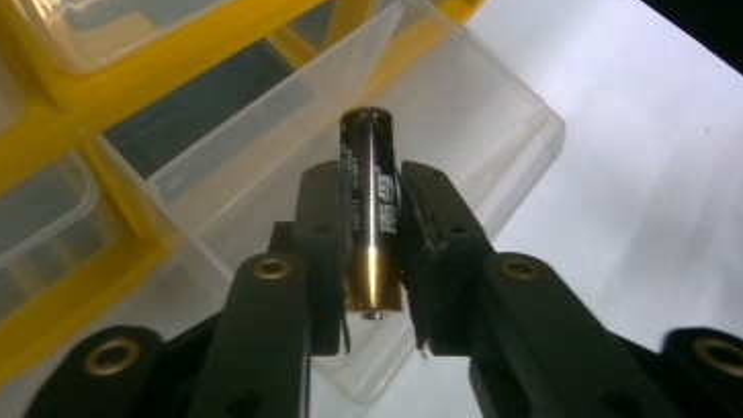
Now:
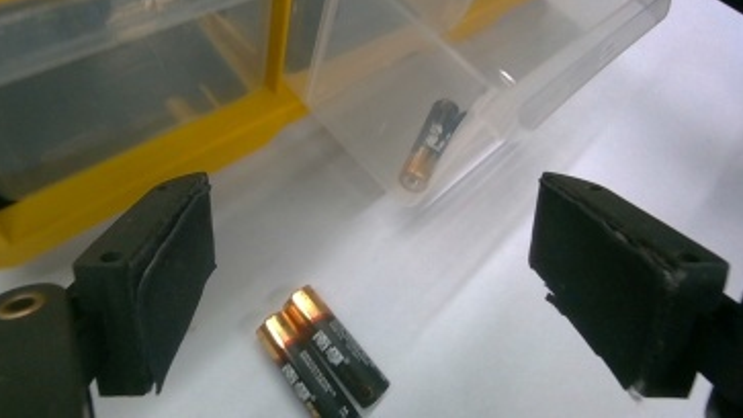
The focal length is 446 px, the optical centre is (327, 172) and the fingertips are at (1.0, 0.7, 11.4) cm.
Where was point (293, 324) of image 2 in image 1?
out of view
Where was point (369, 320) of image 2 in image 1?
out of view
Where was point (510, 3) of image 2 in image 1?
[425, 45]
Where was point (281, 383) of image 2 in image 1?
out of view
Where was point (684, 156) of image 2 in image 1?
[603, 210]
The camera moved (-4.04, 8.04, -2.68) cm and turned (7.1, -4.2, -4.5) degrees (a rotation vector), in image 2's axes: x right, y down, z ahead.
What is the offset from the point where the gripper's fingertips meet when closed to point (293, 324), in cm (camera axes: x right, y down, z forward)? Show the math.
Same point in image 1: out of view, so can't triangulate
Estimated depth ≈ 17.1 cm
Right of the camera = (x − centre x) × depth ÷ focal length = (293 − 327) × 17.1 ÷ 446 = -1.3 cm
Down from the camera = (y − centre y) × depth ÷ focal length = (324 − 172) × 17.1 ÷ 446 = 5.8 cm
Offset = (right, down, depth) − fingertips = (-1.3, 5.8, 17.1) − (1.0, 0.7, 11.4) = (-2.3, 5.1, 5.7) cm
Is that point where the fingertips would close? no
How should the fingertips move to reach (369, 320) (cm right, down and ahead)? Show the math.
Same point in image 1: out of view, so can't triangulate
Estimated depth ≈ 18.8 cm
Right of the camera = (x − centre x) × depth ÷ focal length = (369 − 327) × 18.8 ÷ 446 = 1.8 cm
Down from the camera = (y − centre y) × depth ÷ focal length = (320 − 172) × 18.8 ÷ 446 = 6.2 cm
Offset = (right, down, depth) − fingertips = (1.8, 6.2, 18.8) − (1.0, 0.7, 11.4) = (0.8, 5.5, 7.4) cm
Is that point where the fingertips would close? no
